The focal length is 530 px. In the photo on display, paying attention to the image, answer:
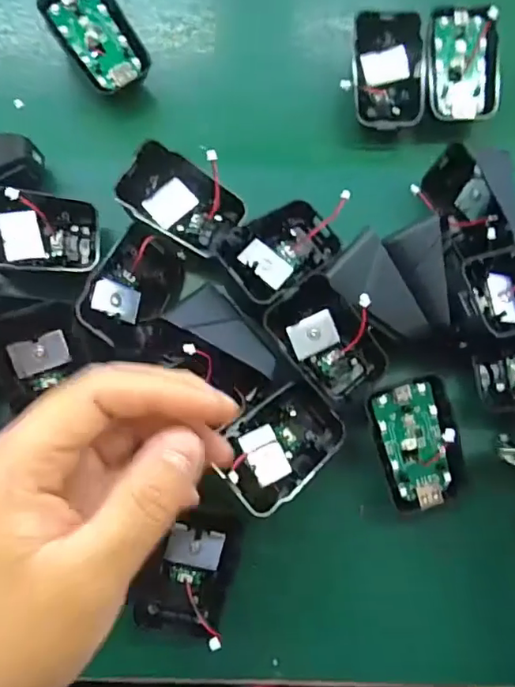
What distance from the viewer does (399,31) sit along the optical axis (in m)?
0.335

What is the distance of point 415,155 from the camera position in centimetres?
36.1

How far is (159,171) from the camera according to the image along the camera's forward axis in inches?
11.90

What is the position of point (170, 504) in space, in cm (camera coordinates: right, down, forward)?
(-2.7, 5.0, 16.3)

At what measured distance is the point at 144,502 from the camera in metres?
0.158

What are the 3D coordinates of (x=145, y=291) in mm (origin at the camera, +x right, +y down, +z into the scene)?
(-64, -30, 307)

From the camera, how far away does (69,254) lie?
31.3cm

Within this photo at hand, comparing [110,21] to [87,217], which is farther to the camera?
[110,21]

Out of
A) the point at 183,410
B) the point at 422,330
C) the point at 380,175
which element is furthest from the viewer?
the point at 380,175

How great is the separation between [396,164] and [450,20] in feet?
0.291

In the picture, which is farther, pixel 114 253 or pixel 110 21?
pixel 110 21

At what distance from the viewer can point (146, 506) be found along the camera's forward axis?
15.8 centimetres

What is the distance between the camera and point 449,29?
0.339 metres

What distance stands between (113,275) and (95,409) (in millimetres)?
150

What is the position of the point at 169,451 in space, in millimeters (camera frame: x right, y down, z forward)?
(-28, 34, 170)

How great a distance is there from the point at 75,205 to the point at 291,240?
126 millimetres

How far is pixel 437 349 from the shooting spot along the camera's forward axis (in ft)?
1.030

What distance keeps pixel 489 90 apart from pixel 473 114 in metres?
0.018

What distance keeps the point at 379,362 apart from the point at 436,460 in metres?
0.059

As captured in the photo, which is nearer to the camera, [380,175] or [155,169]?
[155,169]

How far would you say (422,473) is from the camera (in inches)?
11.03

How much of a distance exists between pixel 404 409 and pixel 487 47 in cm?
24.2

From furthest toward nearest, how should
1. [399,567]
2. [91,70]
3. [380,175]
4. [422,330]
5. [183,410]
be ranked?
[380,175], [91,70], [399,567], [422,330], [183,410]
